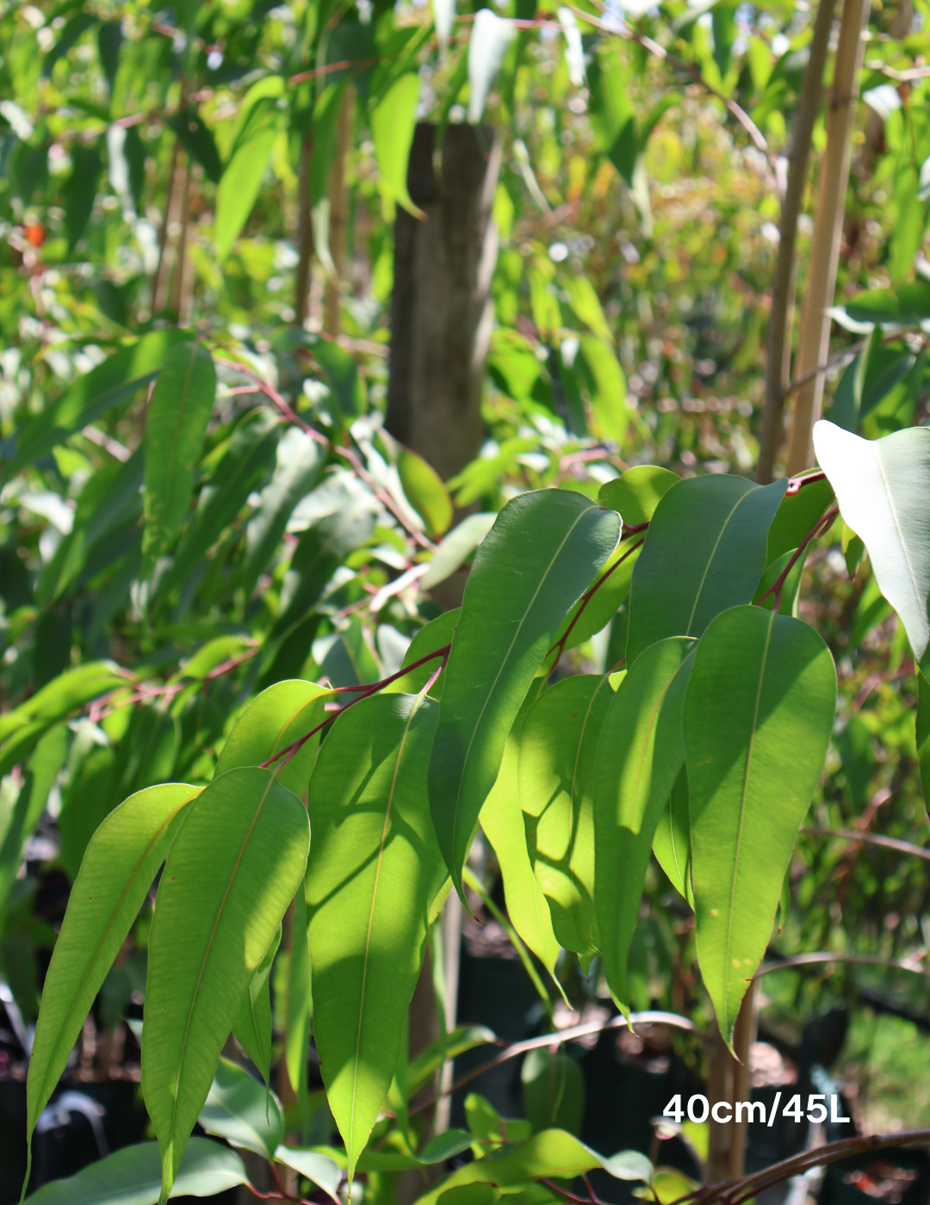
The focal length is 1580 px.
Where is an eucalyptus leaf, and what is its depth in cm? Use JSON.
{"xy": [749, 783], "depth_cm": 45.4}
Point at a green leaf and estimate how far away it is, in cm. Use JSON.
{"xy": [368, 900], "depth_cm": 51.0}
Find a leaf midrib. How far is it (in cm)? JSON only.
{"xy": [740, 806], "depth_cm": 45.4}
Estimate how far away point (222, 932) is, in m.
0.480
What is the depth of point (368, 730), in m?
0.522
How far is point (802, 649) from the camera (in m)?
0.460
